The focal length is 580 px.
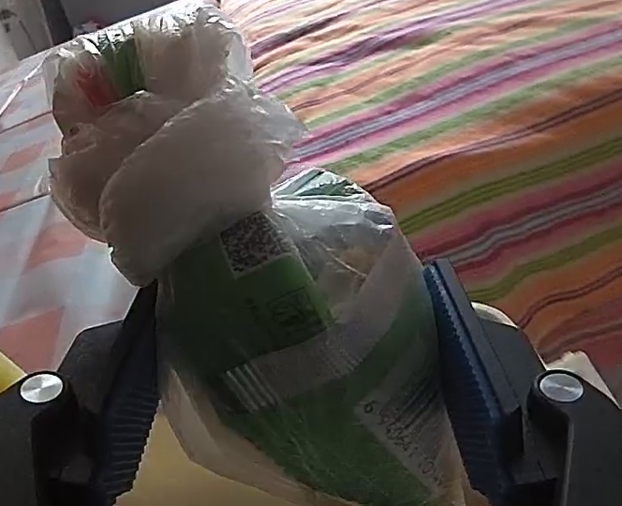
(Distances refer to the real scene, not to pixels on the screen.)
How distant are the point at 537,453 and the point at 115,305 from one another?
30.0 cm

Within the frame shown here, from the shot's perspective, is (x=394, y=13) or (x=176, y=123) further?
(x=394, y=13)

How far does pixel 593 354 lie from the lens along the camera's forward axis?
40.5cm

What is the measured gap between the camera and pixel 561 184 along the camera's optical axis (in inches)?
13.45

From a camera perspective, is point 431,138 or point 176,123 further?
point 431,138

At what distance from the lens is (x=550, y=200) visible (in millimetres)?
346

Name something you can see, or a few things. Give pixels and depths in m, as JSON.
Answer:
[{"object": "knotted trash bag", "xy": [292, 328], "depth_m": 0.092}]

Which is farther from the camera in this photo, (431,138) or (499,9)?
(499,9)

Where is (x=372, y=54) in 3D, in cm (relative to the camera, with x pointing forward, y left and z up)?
(48.8, -5.5, 17.4)

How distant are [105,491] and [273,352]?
3.5 centimetres

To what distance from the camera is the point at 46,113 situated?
0.692 metres

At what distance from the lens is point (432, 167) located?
1.114 feet

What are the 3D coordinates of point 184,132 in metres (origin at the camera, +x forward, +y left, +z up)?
(0.087, 0.020, 0.018)

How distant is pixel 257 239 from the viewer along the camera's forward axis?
93 mm

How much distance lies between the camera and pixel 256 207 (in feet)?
0.312

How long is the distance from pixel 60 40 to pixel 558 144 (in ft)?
7.062

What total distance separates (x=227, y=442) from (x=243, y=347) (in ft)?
0.074

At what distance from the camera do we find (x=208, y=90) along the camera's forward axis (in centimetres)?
9.9
